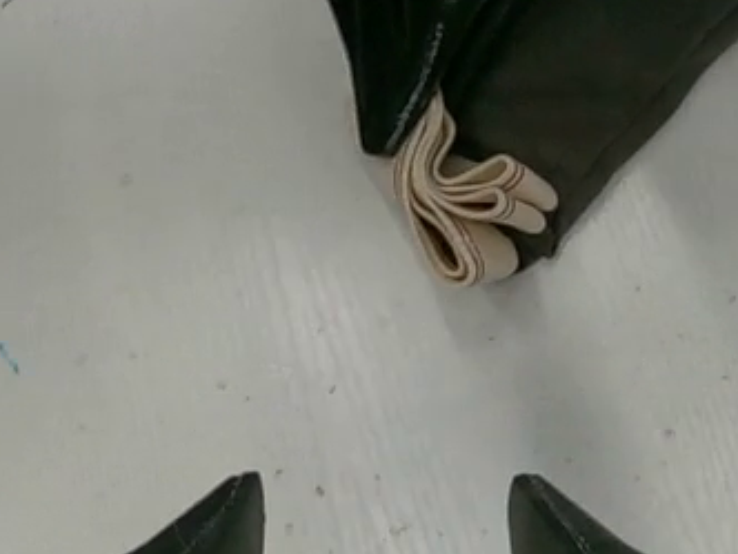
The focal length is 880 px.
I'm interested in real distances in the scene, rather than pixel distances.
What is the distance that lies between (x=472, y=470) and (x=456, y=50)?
4.96 inches

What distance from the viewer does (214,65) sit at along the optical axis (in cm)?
32.6

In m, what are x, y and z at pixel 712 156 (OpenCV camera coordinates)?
(0.105, -0.037, 0.267)

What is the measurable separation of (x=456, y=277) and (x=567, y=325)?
42 mm

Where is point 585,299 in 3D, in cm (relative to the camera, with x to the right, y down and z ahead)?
(6.7, 0.7, 27.1)

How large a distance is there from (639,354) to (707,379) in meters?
0.02

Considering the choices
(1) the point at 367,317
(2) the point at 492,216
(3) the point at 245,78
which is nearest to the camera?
(2) the point at 492,216

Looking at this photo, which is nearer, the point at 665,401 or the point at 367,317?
the point at 665,401

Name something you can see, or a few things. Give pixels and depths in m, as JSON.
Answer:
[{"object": "waistband folds", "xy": [474, 212], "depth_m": 0.250}]

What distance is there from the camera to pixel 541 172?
0.889ft

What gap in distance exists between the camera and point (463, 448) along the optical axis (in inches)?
10.76

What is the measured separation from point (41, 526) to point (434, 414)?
15.1 centimetres

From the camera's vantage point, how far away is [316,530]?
0.28 m

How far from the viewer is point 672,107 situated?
0.27m

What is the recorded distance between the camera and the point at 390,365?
28.5 cm

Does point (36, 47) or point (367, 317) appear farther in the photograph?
point (36, 47)

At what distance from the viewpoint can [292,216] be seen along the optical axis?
1.002 ft

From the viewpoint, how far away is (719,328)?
257mm
